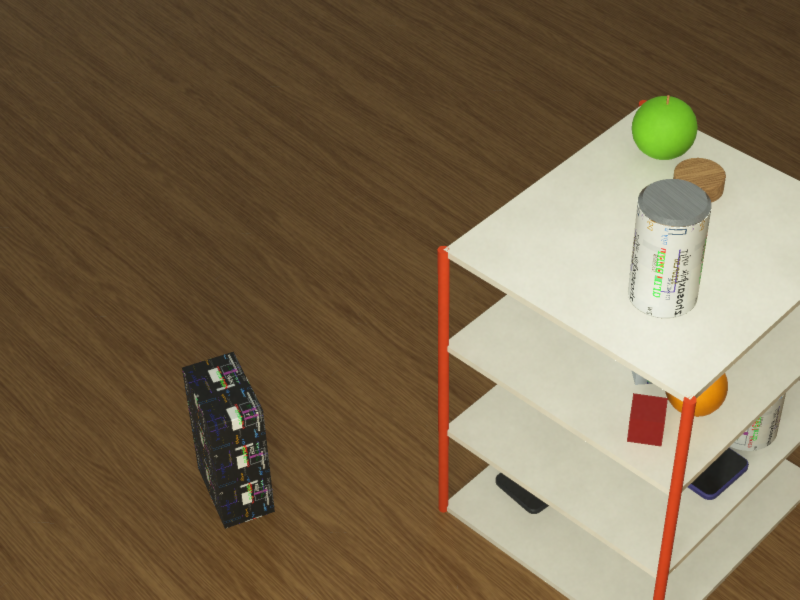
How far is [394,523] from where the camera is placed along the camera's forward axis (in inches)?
72.23

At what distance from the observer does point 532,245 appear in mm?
1573

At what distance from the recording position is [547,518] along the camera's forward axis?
5.991 ft

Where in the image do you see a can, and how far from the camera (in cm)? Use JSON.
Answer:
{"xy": [668, 248], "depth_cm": 143.0}

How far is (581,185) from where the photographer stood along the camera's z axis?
5.378 feet

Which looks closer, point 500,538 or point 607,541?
point 607,541

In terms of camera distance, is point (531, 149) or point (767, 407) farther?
point (531, 149)

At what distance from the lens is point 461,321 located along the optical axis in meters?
2.07

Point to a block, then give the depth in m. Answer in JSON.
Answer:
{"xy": [647, 419], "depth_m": 1.534}

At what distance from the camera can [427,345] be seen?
2.04 metres

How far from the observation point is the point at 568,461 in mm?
1715

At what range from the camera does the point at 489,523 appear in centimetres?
182.2

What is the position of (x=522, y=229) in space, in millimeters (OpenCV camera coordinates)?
(123, -71, 1591)

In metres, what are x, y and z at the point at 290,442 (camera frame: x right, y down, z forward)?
(-0.133, 0.173, 1.928)

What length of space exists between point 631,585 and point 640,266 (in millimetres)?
455

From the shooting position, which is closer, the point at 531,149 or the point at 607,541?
the point at 607,541

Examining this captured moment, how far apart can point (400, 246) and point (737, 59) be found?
680 mm

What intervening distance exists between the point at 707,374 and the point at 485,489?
0.48 meters

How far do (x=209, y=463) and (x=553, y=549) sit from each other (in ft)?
1.31
